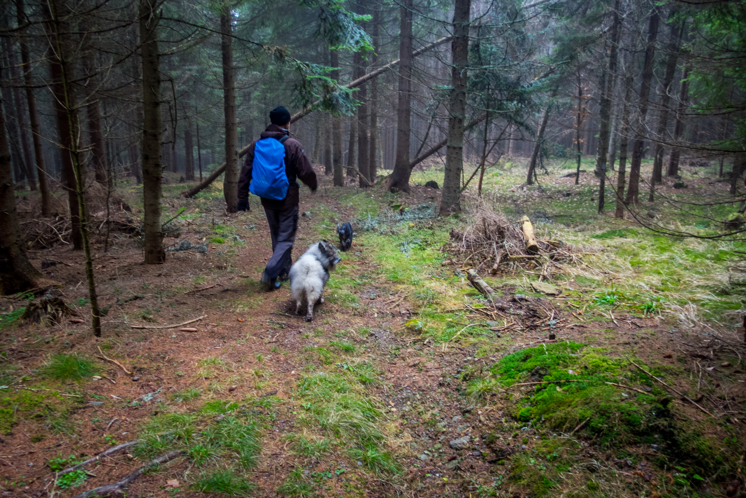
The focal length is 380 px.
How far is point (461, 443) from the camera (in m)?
3.098
